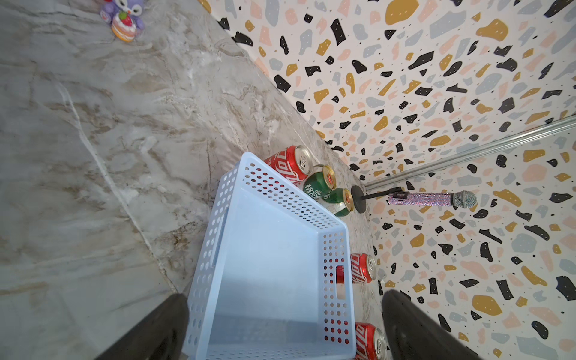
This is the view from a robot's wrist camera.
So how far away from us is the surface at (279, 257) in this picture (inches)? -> 16.0 inches
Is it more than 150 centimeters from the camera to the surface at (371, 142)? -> no
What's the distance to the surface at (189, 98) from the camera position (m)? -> 0.344 meters
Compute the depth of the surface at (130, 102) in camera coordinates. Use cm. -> 27.3 centimeters
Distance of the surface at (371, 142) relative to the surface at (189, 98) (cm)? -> 66.0 centimeters
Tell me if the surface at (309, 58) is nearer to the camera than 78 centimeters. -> yes
